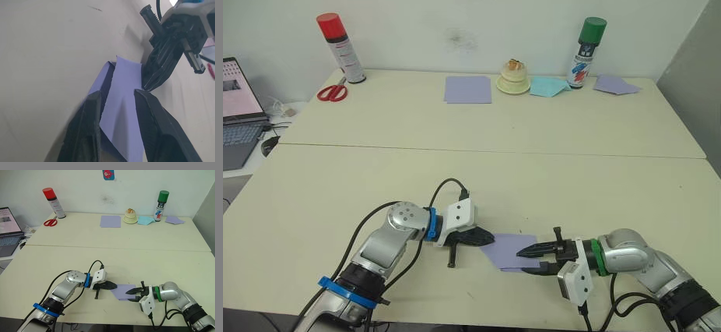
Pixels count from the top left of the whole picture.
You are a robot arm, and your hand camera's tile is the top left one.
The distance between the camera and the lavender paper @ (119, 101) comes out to 11.6 cm.
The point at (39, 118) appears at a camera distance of 7.8 cm.
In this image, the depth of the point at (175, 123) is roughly 6.4 cm.
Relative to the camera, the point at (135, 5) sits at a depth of 22.6 cm.
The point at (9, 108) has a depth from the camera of 7.0 cm.
